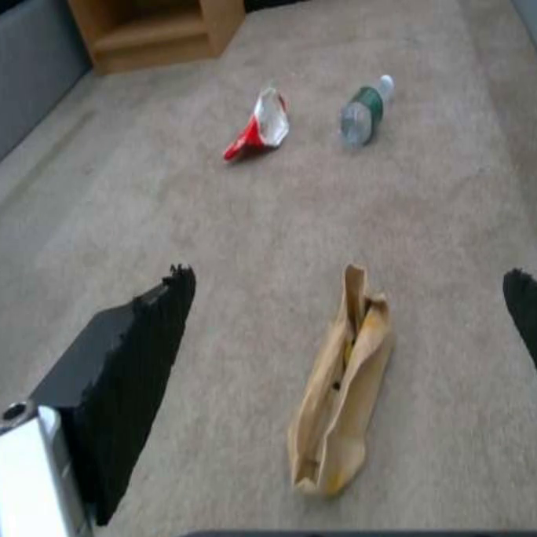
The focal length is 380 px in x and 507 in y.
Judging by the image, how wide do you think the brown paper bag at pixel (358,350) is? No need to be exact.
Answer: approximately 7 cm
